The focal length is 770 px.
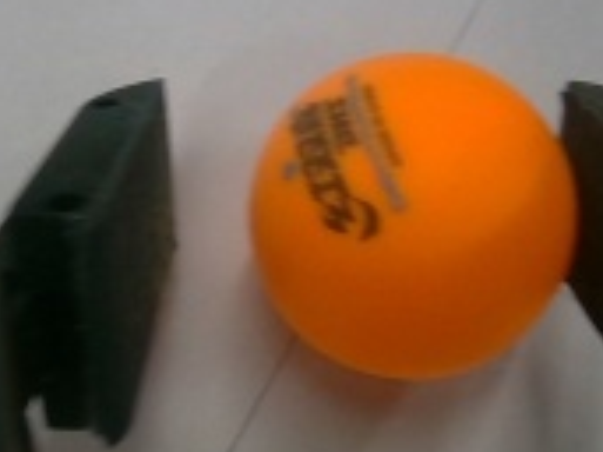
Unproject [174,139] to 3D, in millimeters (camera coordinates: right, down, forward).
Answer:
(-19, -13, 116)

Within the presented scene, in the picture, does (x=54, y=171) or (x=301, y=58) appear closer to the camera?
(x=54, y=171)

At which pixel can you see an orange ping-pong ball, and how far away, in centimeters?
[414,217], 7.9 centimeters

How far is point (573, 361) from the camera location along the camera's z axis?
0.117m

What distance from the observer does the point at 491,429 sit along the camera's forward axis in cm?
10.9

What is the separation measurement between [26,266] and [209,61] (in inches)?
2.36

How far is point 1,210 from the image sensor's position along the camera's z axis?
0.346 ft

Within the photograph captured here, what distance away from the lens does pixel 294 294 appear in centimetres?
8.6

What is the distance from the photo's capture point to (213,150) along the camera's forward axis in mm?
117

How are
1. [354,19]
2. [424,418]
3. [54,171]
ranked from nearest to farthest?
[54,171] → [424,418] → [354,19]

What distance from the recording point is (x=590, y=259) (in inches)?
3.65

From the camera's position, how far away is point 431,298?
3.17 inches

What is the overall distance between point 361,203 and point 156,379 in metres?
0.040

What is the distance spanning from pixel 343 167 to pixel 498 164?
0.054 ft

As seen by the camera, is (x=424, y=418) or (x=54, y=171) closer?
(x=54, y=171)

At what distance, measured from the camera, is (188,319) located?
10.6cm

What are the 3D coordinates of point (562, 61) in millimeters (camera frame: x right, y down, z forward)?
(49, -31, 141)
